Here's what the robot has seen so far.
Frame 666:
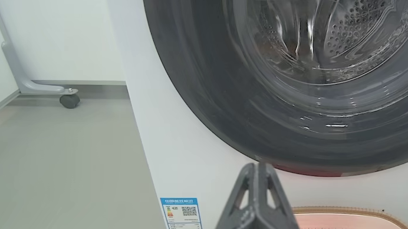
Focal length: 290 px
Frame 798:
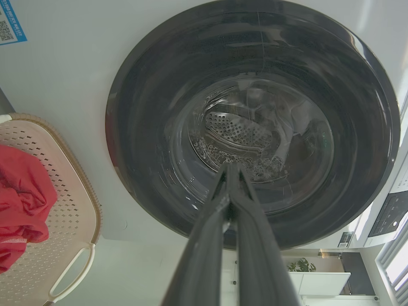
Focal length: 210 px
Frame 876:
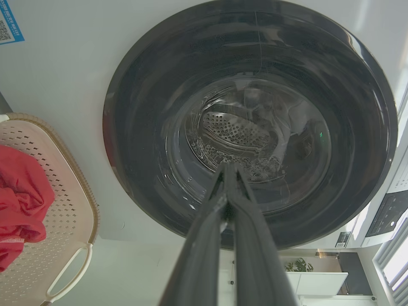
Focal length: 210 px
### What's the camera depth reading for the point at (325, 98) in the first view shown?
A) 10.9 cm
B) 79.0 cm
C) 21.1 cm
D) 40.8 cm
D)

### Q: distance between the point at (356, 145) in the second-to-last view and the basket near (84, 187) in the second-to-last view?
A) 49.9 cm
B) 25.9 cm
A)

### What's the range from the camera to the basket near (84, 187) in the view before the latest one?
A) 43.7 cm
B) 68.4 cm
A)

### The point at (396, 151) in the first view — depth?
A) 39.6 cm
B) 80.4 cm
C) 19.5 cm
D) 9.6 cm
A)

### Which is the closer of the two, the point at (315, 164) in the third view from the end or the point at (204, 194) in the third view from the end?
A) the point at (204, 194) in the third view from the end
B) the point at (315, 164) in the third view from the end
B)

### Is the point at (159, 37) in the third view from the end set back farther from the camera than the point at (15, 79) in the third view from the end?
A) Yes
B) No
B)

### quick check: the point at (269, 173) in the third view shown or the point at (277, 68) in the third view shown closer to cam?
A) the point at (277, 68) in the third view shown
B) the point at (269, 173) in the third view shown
A)

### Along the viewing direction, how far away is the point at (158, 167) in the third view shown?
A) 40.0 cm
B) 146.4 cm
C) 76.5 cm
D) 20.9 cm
A)

